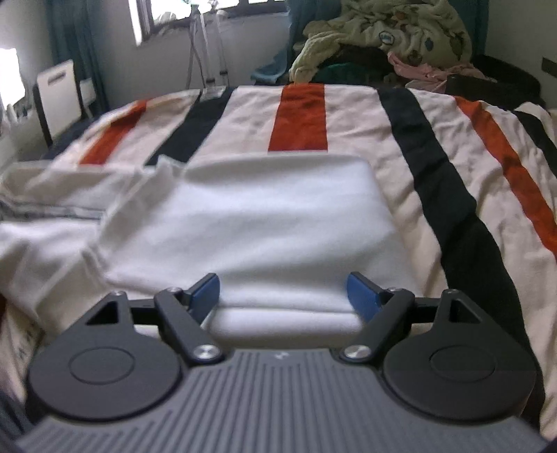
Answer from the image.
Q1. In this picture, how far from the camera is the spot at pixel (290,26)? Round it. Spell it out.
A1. One hundred eighteen centimetres.

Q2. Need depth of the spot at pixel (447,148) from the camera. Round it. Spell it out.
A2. Thirty-seven centimetres.

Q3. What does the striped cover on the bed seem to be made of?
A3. It seems to be made of soft fabric.

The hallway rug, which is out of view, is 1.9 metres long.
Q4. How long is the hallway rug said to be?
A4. The hallway rug is said to be 1.9 metres long.

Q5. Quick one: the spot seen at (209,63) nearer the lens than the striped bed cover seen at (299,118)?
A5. No.

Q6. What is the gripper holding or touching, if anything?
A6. It doesn't seem to be holding anything, though its fingers are close to the pale cloth on the bed and may be touching it.

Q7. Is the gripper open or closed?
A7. It's open.

